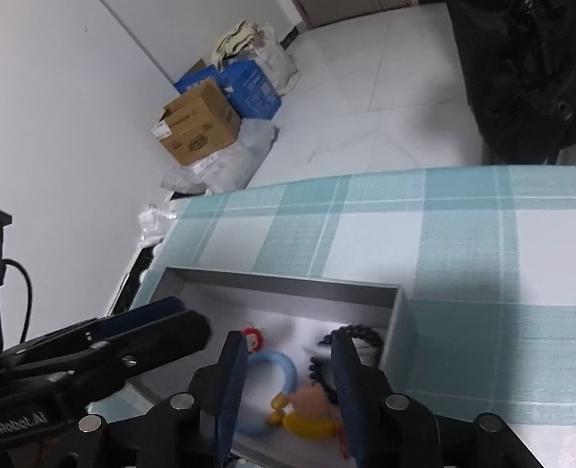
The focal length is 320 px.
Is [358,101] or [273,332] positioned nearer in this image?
[273,332]

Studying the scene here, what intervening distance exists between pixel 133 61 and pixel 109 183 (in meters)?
0.523

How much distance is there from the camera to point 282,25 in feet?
6.457

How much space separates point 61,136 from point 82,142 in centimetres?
8.4

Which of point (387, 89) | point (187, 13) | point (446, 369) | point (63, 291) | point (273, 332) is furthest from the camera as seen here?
point (187, 13)

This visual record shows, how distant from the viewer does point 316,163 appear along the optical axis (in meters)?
1.030

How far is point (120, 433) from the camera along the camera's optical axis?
0.061 metres

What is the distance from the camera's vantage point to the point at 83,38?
82.4 centimetres

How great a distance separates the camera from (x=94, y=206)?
3.125ft

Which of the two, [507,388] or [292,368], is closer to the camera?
[507,388]

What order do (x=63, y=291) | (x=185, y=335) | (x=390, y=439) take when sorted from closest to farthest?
(x=390, y=439), (x=185, y=335), (x=63, y=291)

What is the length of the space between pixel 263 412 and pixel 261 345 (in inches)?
1.98

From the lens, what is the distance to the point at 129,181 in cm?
106.7

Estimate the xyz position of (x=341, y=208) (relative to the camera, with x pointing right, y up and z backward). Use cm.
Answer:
(4.6, 2.3, -27.2)

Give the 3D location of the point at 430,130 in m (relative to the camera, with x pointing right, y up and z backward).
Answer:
(0.443, 0.332, -0.884)

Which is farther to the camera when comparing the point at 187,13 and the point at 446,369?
the point at 187,13

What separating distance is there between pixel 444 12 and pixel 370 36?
21.58 inches

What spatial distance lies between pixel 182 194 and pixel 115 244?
329 millimetres

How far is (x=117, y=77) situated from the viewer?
38.77 inches

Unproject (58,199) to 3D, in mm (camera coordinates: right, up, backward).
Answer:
(-755, 130, -835)

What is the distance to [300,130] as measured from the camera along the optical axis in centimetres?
120.5

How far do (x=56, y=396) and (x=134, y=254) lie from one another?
3.742 ft

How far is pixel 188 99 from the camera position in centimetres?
109.7
